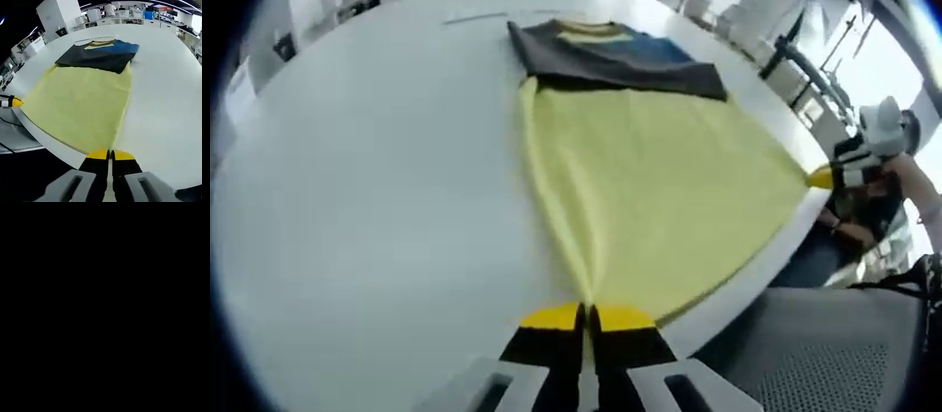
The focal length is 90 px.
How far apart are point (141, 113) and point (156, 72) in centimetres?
13.2

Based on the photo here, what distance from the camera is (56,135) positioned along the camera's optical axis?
161 millimetres

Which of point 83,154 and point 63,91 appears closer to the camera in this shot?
point 83,154

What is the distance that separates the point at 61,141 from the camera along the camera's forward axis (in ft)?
0.497

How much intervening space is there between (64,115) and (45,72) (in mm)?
284

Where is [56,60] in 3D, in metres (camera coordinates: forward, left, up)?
(0.396, 0.241, 0.218)

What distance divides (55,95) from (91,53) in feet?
0.651

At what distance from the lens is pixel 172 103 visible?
0.139 m

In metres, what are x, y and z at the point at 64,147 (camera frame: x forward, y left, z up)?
(0.144, 0.071, -0.087)

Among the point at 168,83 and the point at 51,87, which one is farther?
the point at 51,87

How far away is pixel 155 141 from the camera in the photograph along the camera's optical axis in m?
0.113

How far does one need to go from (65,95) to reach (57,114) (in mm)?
52

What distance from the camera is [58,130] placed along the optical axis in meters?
0.165

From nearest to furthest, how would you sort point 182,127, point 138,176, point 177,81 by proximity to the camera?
point 138,176, point 182,127, point 177,81

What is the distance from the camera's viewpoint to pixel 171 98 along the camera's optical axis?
0.145 metres

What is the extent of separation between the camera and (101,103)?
174 mm

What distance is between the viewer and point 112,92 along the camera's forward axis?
18.3cm

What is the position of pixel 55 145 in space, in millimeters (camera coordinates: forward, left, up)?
(151, 96, -88)

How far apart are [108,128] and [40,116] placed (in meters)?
0.189

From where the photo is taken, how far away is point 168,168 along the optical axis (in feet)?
0.261

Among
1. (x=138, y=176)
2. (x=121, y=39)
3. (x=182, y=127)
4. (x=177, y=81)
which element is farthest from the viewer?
(x=121, y=39)

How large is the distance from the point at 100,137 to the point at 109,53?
0.255 m

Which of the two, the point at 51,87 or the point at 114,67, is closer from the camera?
the point at 114,67
